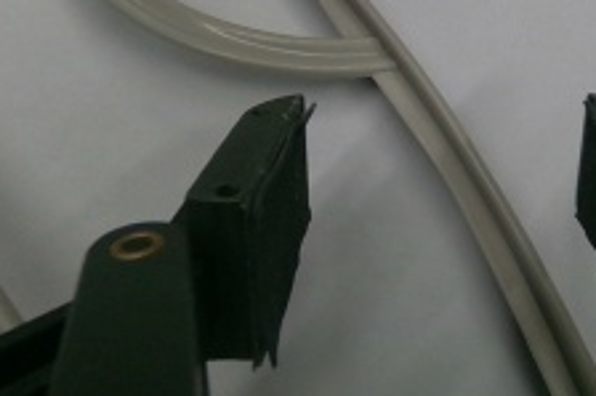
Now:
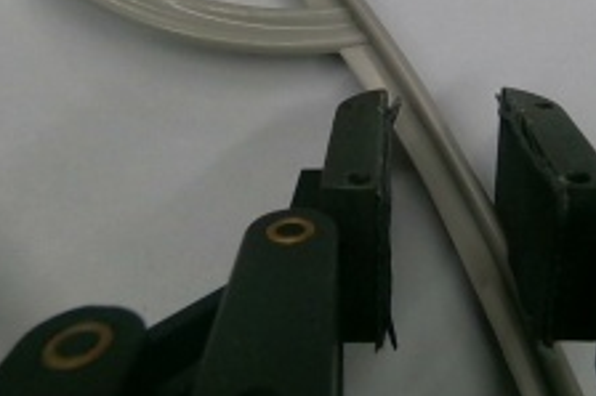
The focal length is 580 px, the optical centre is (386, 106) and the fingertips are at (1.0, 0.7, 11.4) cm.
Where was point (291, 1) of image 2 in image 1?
[325, 31]
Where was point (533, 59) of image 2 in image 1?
[542, 86]
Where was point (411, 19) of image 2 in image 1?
[432, 50]
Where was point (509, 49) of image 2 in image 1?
[519, 77]
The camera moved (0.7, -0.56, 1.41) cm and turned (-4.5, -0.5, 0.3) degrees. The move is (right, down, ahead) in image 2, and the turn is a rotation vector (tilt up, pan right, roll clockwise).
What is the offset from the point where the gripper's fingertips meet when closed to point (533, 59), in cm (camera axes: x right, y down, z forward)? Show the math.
Same point in image 1: (542, 86)
Lens distortion: small
With the camera's turn undone = (542, 86) rotated by (4.5, 0.5, -0.3) degrees = (548, 39)
Shift in y = 39 - 59 = -20 px
Pixels from centre = 39 - 106 = -67 px
Depth = (focal length · move down - pixels from centre · move ahead) / shift = (580 · (-0.56) - (-67) · 1.41) / (-20) = (-324.8 - (-94.47)) / (-20) = -230.33 / (-20) = 11.5 cm
Right of the camera = (x - centre x) · depth / focal length = (533 - 386) · 11.5 / 580 = 2.9 cm
Down from the camera = (y - centre y) · depth / focal length = (59 - 106) · 11.5 / 580 = -0.9 cm
From the fingertips = (right, down, depth) - fingertips = (2.9, -0.9, 11.5) - (1.0, 0.7, 11.4) = (1.9, -1.6, 0.1) cm
Between the fingers? maybe
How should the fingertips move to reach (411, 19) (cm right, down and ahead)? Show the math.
Same point in image 1: (432, 50)
Lens distortion: small
With the camera's turn undone = (432, 50) rotated by (4.5, 0.5, -0.3) degrees = (437, 3)
Shift in x = 437 - 411 = 26 px
Pixels from centre = 437 - 386 = 51 px
Depth = (focal length · move right - pixels from centre · move ahead) / shift = (580 · 0.7 - 51 · 1.41) / 26 = (406 - 71.91) / 26 = 334.09 / 26 = 12.8 cm
Right of the camera = (x - centre x) · depth / focal length = (411 - 386) · 12.8 / 580 = 0.6 cm
Down from the camera = (y - centre y) · depth / focal length = (19 - 106) · 12.8 / 580 = -1.9 cm
From the fingertips = (right, down, depth) - fingertips = (0.6, -1.9, 12.8) - (1.0, 0.7, 11.4) = (-0.4, -2.6, 1.4) cm
Between the fingers? no
